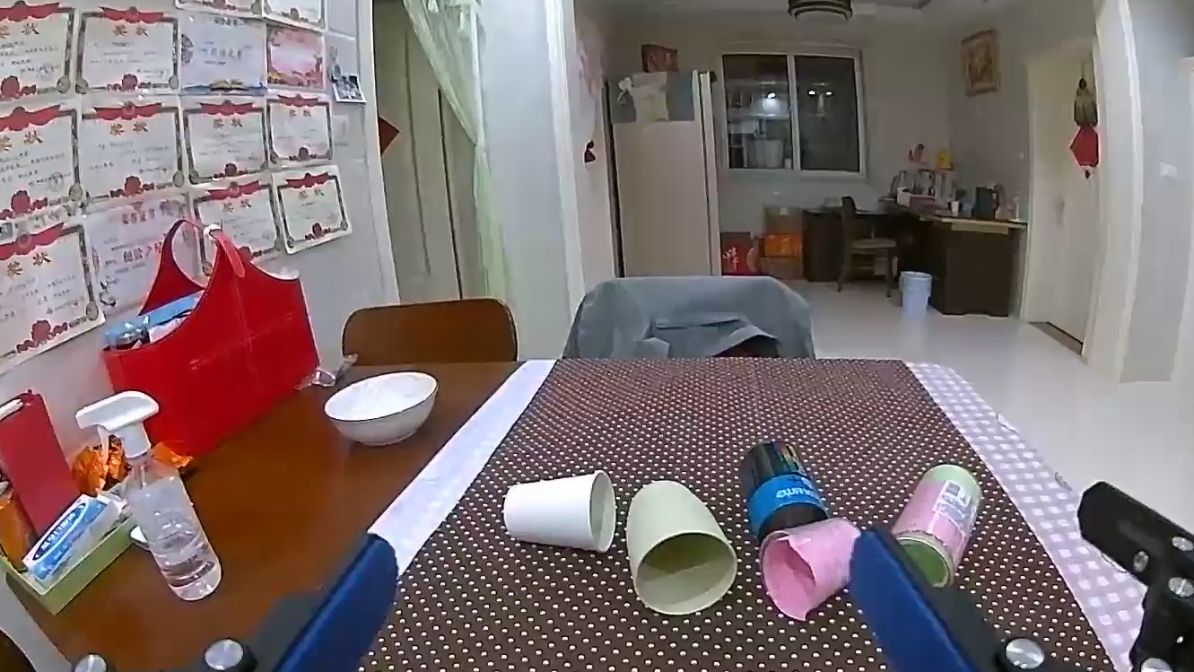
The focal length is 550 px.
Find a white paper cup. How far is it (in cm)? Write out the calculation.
Location: (574, 510)
Endpoints: (559, 479), (559, 545)
Span in the image = 545 - 479 = 66 px
Real span ≈ 5.8 cm
Distance = focal length * real span / span in the image = 550 * 5.8 / 66 = 48.3 cm
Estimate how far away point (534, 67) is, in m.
2.239
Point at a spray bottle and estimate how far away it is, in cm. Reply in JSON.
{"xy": [156, 493], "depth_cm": 38.3}
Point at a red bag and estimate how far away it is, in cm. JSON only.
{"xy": [240, 352], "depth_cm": 78.8}
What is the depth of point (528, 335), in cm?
269.8
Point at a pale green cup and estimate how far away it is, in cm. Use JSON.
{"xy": [664, 530], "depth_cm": 39.1}
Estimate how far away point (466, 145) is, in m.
2.303
